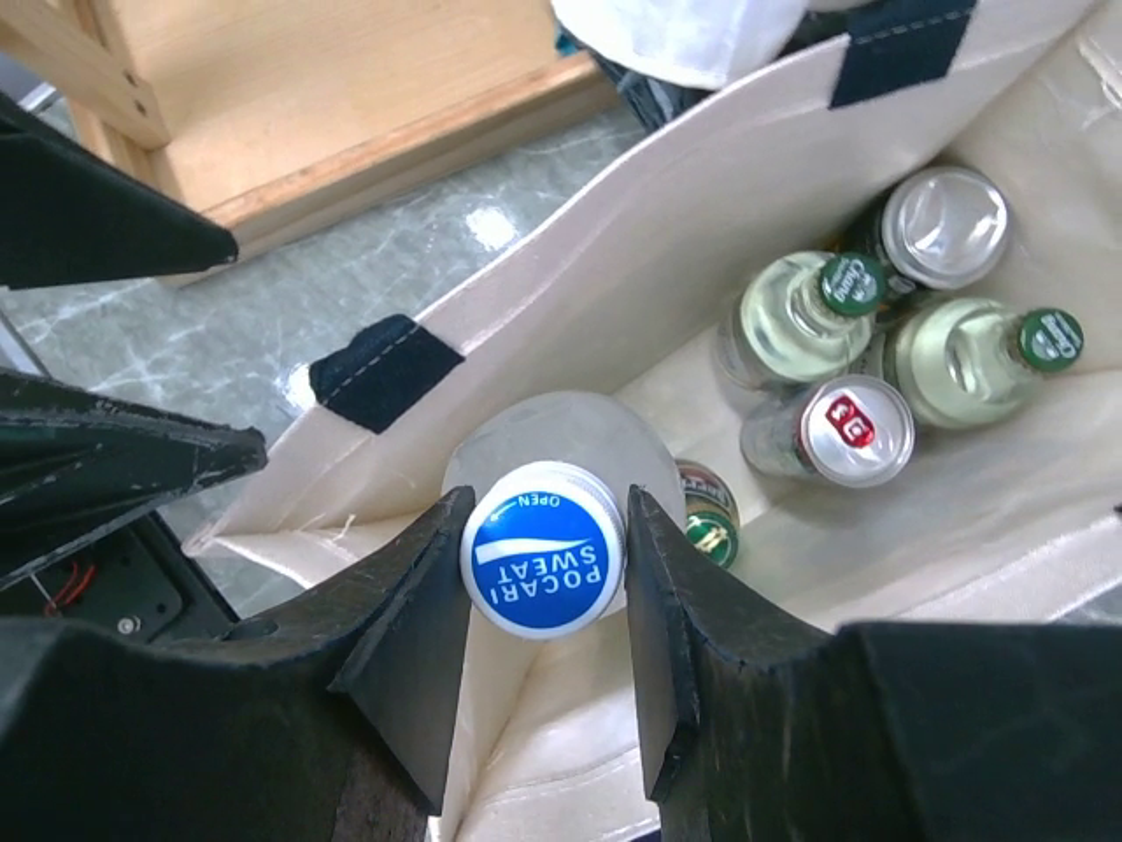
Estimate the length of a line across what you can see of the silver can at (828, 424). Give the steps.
Real size ≈ 4.6 cm
Opposite edges: (828, 381), (828, 481)
Apparent size = 481 - 381 = 100 px
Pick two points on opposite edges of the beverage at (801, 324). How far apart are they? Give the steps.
Real size ≈ 6.3 cm
Opposite edges: (801, 253), (801, 383)
Apparent size = 383 - 253 = 130 px
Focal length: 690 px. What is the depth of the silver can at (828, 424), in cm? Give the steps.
Depth = focal length × real size / apparent size = 690 × 4.6 / 100 = 31.7 cm
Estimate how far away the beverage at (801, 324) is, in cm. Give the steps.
Depth = focal length × real size / apparent size = 690 × 6.3 / 130 = 33.4 cm
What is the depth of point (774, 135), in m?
0.23
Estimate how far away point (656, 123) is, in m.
0.40
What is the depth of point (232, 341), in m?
0.47
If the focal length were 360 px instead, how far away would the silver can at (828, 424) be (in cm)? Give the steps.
Depth = focal length × real size / apparent size = 360 × 4.6 / 100 = 16.6 cm
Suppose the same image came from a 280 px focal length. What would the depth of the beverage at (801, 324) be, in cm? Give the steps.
Depth = focal length × real size / apparent size = 280 × 6.3 / 130 = 13.6 cm
